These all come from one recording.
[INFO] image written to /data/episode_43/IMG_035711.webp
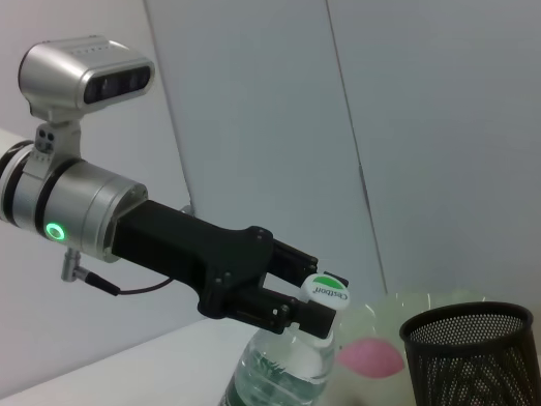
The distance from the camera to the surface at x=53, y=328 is 887 millimeters.
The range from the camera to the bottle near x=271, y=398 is 421 millimeters.
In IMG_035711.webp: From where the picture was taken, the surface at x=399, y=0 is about 612 millimeters away.
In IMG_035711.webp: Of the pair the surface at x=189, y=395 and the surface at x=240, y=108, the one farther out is the surface at x=240, y=108.
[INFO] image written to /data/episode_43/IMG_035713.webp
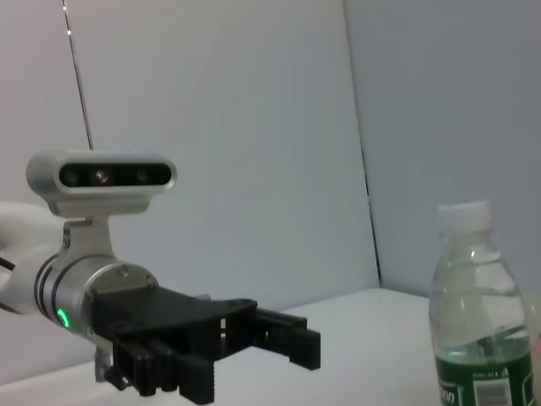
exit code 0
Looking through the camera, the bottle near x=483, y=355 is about 373 millimeters away.
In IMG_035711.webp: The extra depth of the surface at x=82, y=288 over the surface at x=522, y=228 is 354 millimeters.
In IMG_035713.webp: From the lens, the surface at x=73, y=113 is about 814 millimeters away.
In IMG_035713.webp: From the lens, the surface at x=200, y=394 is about 314 millimeters away.
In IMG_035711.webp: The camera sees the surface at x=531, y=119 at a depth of 532 millimeters.
